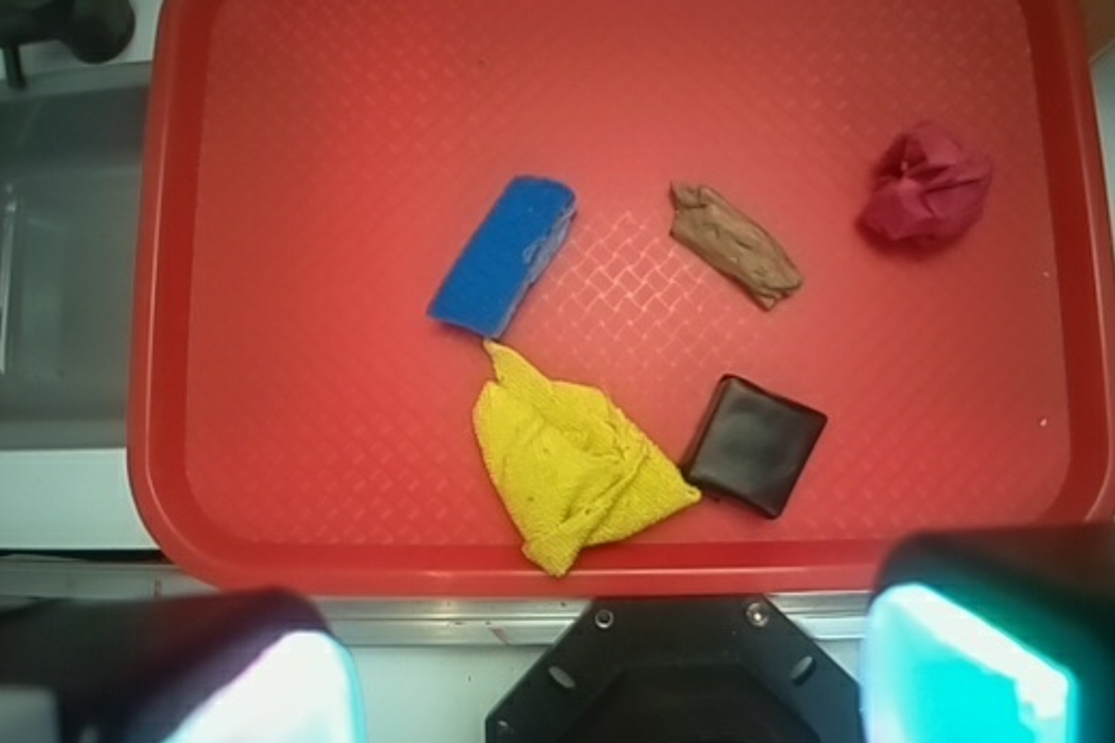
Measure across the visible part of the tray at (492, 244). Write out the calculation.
True span ≈ 43.2 cm
Opposite edges: (140, 249), (1108, 237)
Span in pixels = √((1108 − 140)² + (249 − 237)²) = 968 px
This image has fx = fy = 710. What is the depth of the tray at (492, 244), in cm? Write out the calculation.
Depth = focal length × true span / span in pixels = 710 × 43.2 / 968 = 31.7 cm
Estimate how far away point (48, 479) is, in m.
0.317
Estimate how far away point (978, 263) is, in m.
0.320
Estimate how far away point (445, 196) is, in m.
0.321
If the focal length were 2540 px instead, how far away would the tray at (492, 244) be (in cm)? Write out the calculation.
Depth = focal length × true span / span in pixels = 2540 × 43.2 / 968 = 113.4 cm
